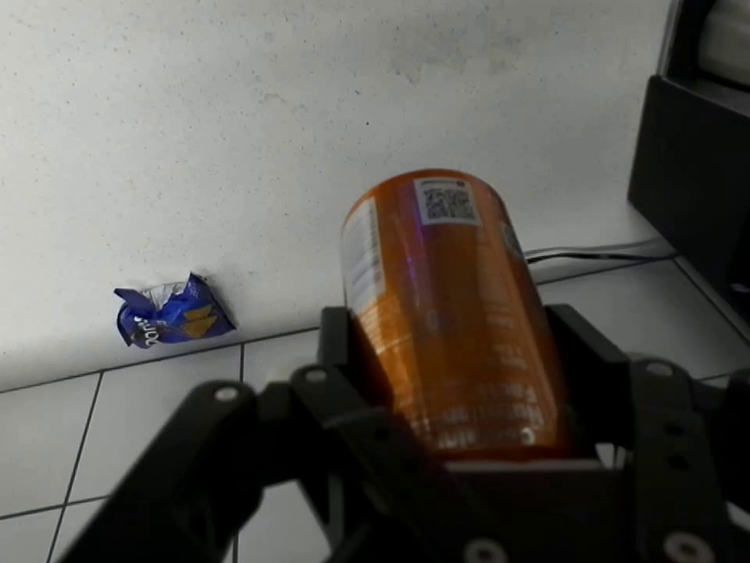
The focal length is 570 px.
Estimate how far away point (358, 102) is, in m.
0.590
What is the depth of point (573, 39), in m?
0.567
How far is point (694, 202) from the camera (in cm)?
56.6
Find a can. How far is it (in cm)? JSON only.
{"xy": [443, 274], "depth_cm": 13.8}
